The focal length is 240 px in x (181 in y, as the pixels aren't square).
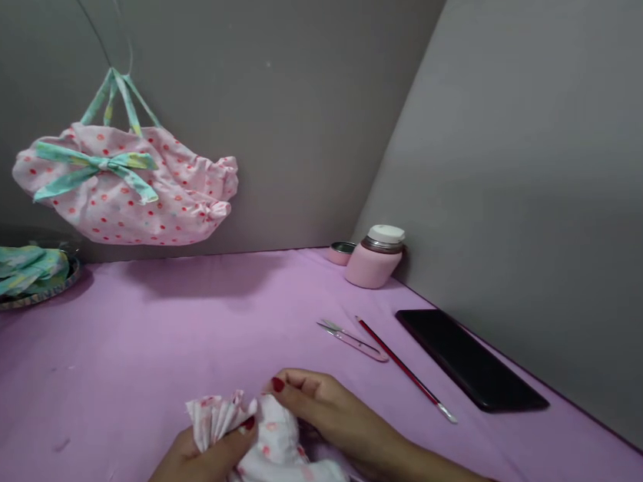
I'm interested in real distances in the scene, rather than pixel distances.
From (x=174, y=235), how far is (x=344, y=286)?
0.343 metres

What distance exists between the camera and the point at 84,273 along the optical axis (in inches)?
14.22

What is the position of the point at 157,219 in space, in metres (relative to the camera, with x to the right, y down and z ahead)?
(-0.212, -0.041, 0.271)

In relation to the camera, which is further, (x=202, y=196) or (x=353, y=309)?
(x=353, y=309)

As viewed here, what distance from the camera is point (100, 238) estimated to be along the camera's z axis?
0.260 metres

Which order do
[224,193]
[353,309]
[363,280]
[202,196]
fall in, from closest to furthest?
[202,196] → [224,193] → [353,309] → [363,280]

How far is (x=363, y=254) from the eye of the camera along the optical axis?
0.487 m

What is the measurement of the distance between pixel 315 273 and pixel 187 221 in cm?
31.6

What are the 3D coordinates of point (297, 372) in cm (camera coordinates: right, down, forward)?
(-2.3, 17.4, 23.4)

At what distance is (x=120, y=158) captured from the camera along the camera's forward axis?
0.720 ft

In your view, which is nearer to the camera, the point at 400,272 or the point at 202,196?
the point at 202,196

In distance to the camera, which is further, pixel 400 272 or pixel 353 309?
pixel 400 272

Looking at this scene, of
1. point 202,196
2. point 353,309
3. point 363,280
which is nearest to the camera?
point 202,196

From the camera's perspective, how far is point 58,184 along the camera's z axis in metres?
0.208

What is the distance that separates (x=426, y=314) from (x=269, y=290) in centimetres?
26.4

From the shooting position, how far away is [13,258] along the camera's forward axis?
0.803ft

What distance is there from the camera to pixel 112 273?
38.2cm

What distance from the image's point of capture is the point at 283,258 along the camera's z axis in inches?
22.50

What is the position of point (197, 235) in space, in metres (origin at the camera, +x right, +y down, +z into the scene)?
(-0.176, -0.011, 0.314)

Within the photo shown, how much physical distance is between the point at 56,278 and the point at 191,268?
241 millimetres

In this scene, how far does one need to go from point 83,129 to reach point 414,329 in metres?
0.576

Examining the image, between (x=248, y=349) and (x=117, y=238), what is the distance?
0.275 metres

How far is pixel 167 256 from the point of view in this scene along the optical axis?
47.7 cm
